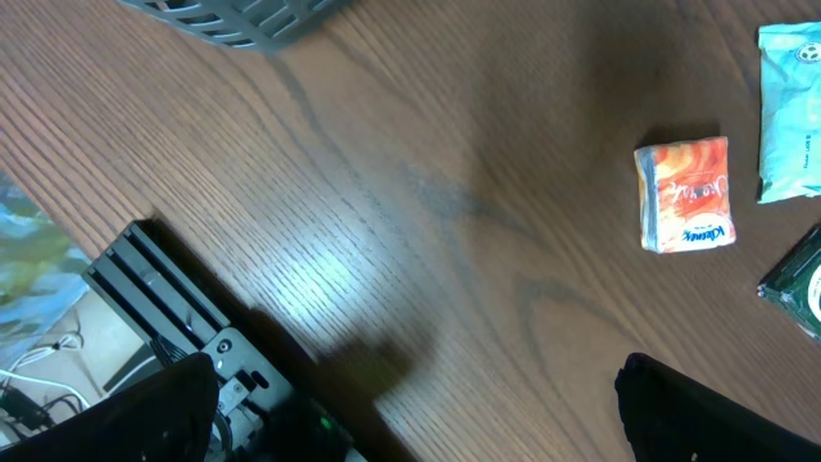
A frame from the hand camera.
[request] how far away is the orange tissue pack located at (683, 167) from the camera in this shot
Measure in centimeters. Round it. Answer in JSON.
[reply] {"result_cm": 27}
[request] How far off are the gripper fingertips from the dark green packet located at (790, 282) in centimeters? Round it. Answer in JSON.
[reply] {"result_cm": 33}
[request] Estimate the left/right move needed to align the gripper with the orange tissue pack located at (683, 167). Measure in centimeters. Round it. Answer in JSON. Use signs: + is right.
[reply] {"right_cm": 18}
